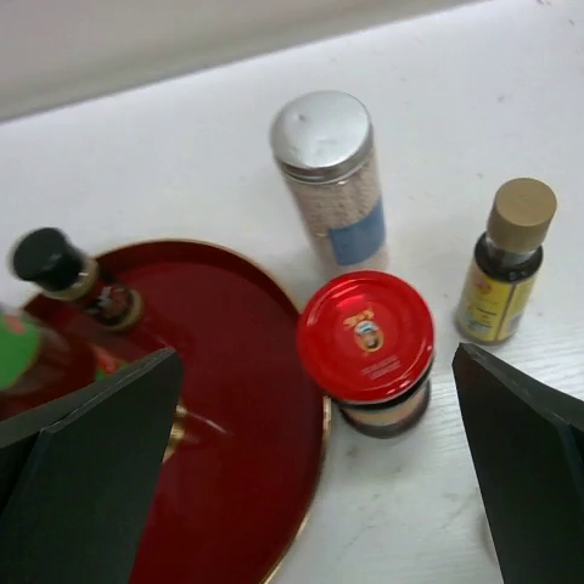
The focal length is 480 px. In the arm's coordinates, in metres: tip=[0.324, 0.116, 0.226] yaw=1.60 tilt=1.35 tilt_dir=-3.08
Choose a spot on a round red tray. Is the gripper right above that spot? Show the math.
Round red tray: at (236, 486)
Going straight down, the gripper lands at: (382, 458)
Gap right in the image ≈ -0.102 m
Gap up in the image ≈ -0.015 m
Image right, in the arm's axes = (cos(yaw), sin(yaw)) = (cos(1.60), sin(1.60)) = (-0.029, 1.000)
Image up, in the arm's axes = (-sin(yaw), cos(yaw)) = (-1.000, -0.029)
Move = gap right × image right + gap up × image up = -0.102 × (-0.029, 1.000) + (-0.015) × (-1.000, -0.029) = (0.018, -0.102) m
Goal = tip + move = (0.324, 0.116) + (0.018, -0.102) = (0.342, 0.014) m
Length of the move = √(0.018² + (-0.102)²) = 0.104 m
Lined up (within 0.02 m)? 0.104 ≥ 0.02, so no
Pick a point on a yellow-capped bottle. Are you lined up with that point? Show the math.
Yellow-capped bottle: at (506, 262)
Going straight down, the gripper lands at: (382, 458)
Gap right in the image ≈ 0.082 m
Gap up in the image ≈ 0.080 m
Image right, in the arm's axes = (cos(yaw), sin(yaw)) = (cos(1.60), sin(1.60)) = (-0.029, 1.000)
Image up, in the arm's axes = (-sin(yaw), cos(yaw)) = (-1.000, -0.029)
Move = gap right × image right + gap up × image up = 0.082 × (-0.029, 1.000) + 0.080 × (-1.000, -0.029) = (-0.082, 0.080) m
Goal = tip + move = (0.324, 0.116) + (-0.082, 0.080) = (0.242, 0.196) m
Length of the move = √((-0.082)² + 0.080²) = 0.115 m
Lined up (within 0.02 m)? 0.115 ≥ 0.02, so no
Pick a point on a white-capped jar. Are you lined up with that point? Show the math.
White-capped jar: at (323, 130)
Going straight down, the gripper lands at: (382, 458)
Gap right in the image ≈ -0.008 m
Gap up in the image ≈ 0.153 m
Image right, in the arm's axes = (cos(yaw), sin(yaw)) = (cos(1.60), sin(1.60)) = (-0.029, 1.000)
Image up, in the arm's axes = (-sin(yaw), cos(yaw)) = (-1.000, -0.029)
Move = gap right × image right + gap up × image up = -0.008 × (-0.029, 1.000) + 0.153 × (-1.000, -0.029) = (-0.153, -0.012) m
Goal = tip + move = (0.324, 0.116) + (-0.153, -0.012) = (0.171, 0.104) m
Length of the move = √((-0.153)² + (-0.012)²) = 0.153 m
Lined up (within 0.02 m)? 0.153 ≥ 0.02, so no
